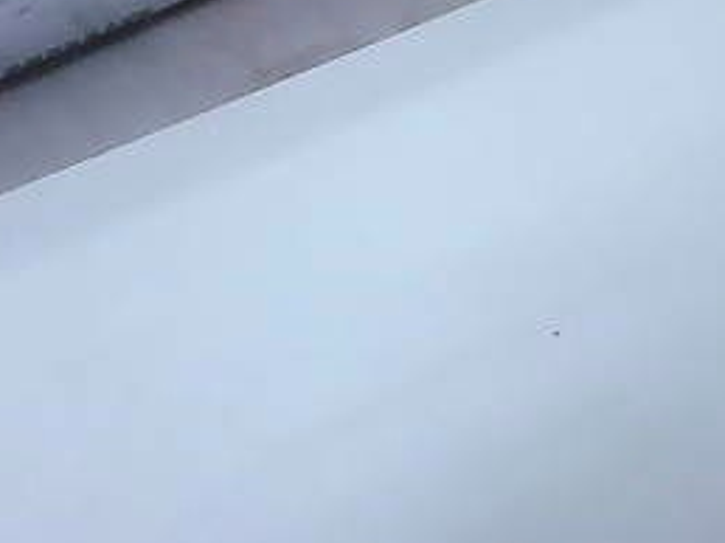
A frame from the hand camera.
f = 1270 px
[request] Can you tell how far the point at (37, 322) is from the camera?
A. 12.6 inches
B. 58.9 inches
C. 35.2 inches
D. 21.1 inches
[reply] A
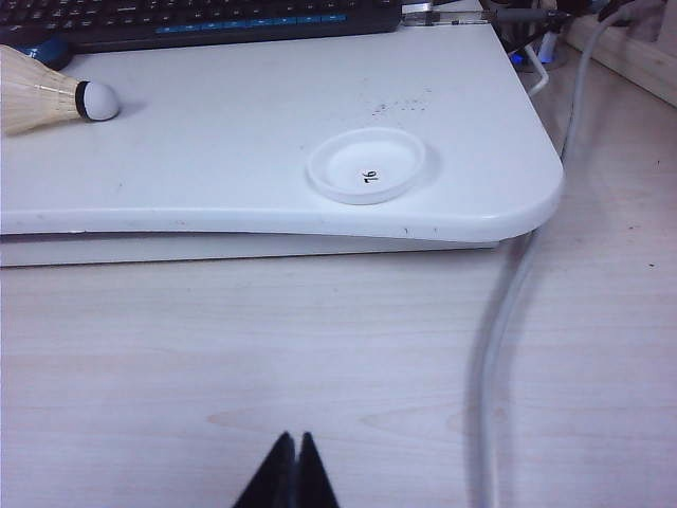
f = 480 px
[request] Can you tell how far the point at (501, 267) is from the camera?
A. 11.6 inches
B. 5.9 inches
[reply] A
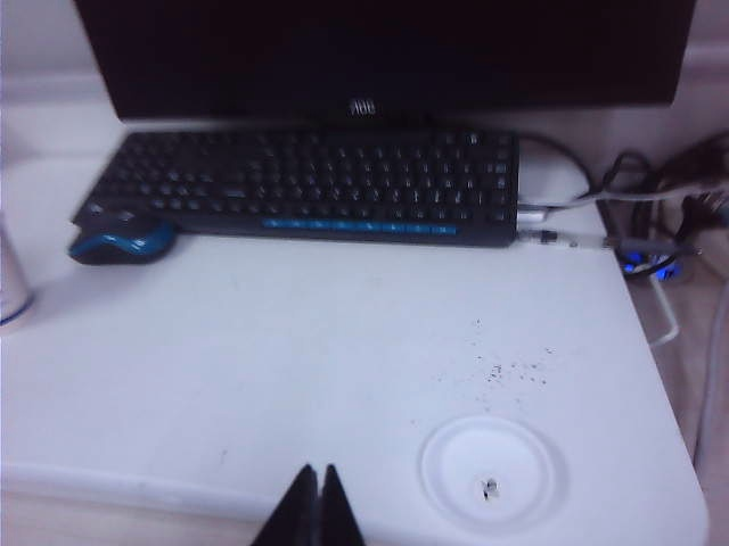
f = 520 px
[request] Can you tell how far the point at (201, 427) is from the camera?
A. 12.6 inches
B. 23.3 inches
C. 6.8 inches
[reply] A
